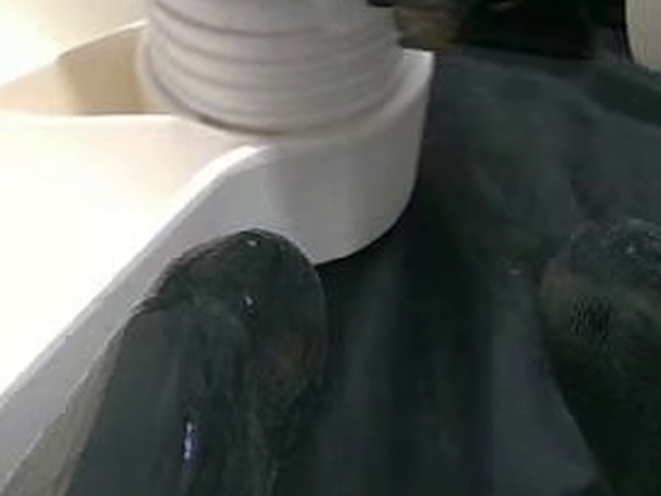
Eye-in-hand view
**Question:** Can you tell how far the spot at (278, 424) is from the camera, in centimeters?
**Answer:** 8.3

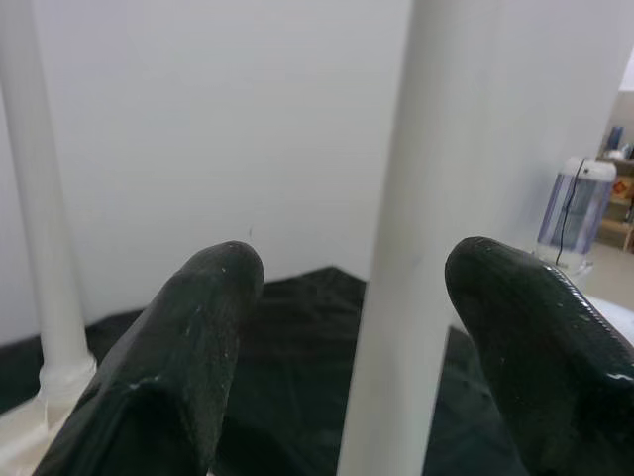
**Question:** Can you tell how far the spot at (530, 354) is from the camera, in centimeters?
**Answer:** 6.6

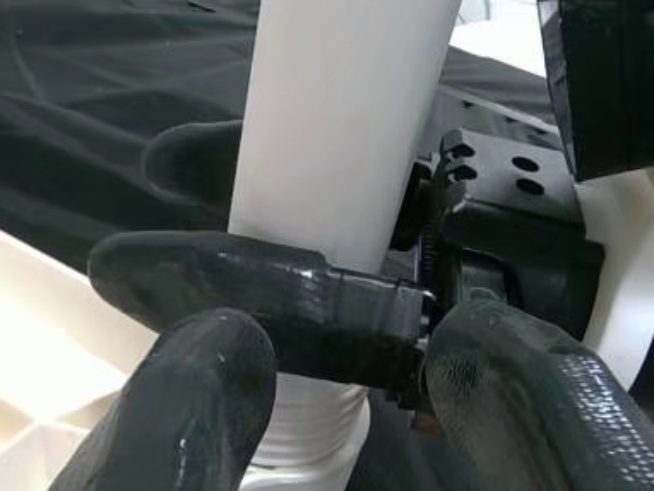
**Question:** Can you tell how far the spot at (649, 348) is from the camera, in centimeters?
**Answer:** 14.3

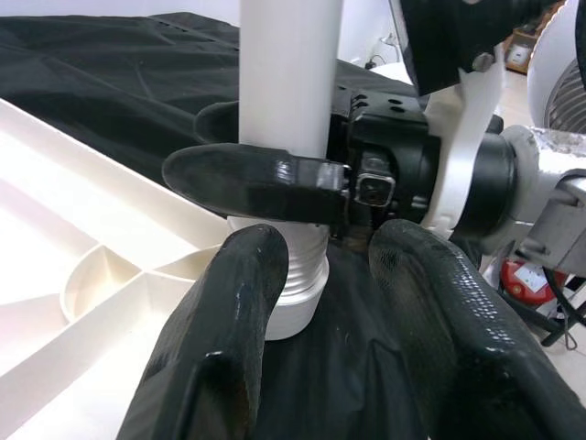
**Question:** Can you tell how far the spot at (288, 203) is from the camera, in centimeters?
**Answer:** 12.0

